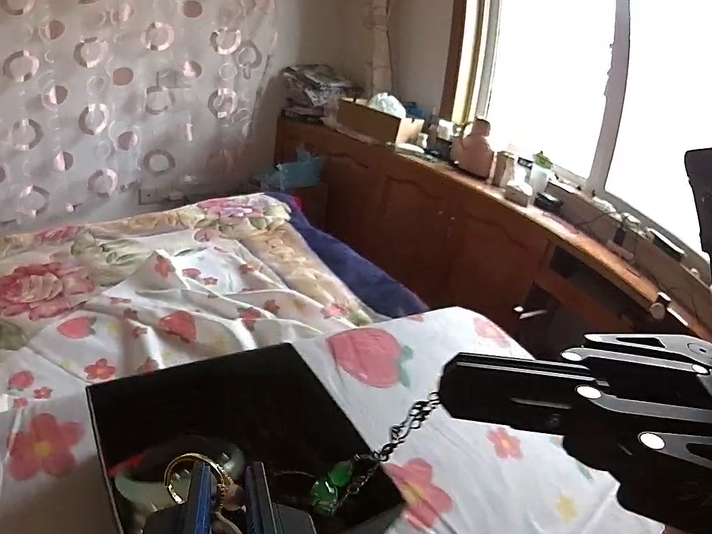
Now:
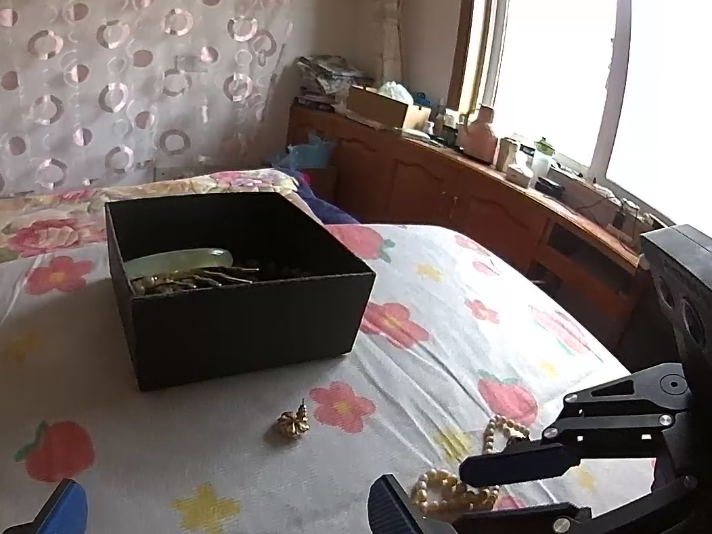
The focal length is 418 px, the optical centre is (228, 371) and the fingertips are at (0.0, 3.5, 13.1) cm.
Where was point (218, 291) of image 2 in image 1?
out of view
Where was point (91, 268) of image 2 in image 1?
[77, 436]
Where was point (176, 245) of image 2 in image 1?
[172, 430]
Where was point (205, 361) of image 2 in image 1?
out of view
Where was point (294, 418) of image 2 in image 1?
out of view
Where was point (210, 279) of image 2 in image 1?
[221, 524]
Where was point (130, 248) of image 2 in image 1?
[116, 446]
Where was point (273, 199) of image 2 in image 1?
[283, 354]
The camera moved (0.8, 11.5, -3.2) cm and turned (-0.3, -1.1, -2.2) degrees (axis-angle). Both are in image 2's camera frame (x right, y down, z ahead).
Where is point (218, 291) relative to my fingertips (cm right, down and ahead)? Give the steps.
Match in image 1: out of view, so can't triangulate
Depth ≈ 17.9 cm
Right of the camera = (x − centre x) × depth ÷ focal length = (218 − 228) × 17.9 ÷ 418 = -0.4 cm
Down from the camera = (y − centre y) × depth ÷ focal length = (291 − 371) × 17.9 ÷ 418 = -3.4 cm
From the fingertips = (right, down, depth) − fingertips = (-0.4, -3.4, 17.9) − (0.0, 3.5, 13.1) = (-0.4, -6.9, 4.8) cm
Would closing now pinch that exact spot? no
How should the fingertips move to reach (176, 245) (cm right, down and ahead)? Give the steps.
Match in image 1: (172, 430)
Lens distortion: small
With the camera's turn undone = (172, 430) rotated by (0.3, 1.1, 2.2) degrees = (178, 426)
Parallax in y = 426 − 245 = 181 px
Pixels from centre = 426 − 371 = 55 px
Depth = (focal length × move down − pixels from centre × move ahead) ÷ parallax = (418 × 11.5 − 55 × (-3.2)) ÷ 181 = (4807 − (-176)) ÷ 181 = 4983 ÷ 181 = 27.5 cm
Right of the camera ≈ -3.6 cm
Down from the camera ≈ -8.7 cm
From the fingertips = (right, down, depth) − fingertips = (-3.6, -8.7, 27.5) − (0.0, 3.5, 13.1) = (-3.6, -12.2, 14.4) cm
Would closing now pinch that exact spot? no
